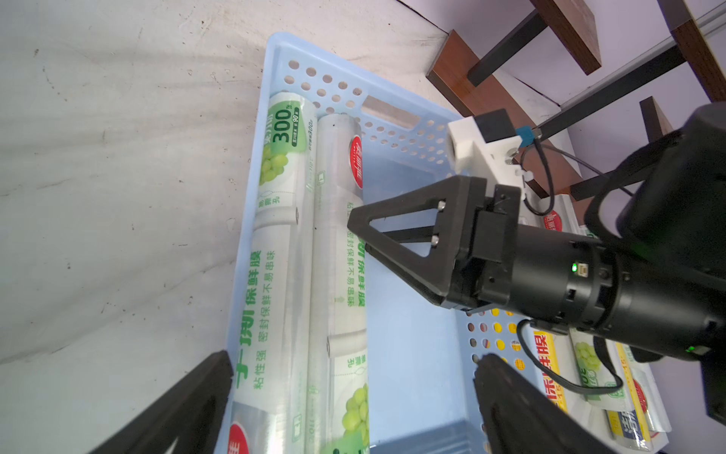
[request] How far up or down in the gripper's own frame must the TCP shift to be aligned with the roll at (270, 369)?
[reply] Down by 5.8 cm
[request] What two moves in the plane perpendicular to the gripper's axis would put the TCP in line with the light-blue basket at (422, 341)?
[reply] Right by 6.9 cm and down by 14.0 cm
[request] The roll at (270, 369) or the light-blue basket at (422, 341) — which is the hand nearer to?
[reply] The roll
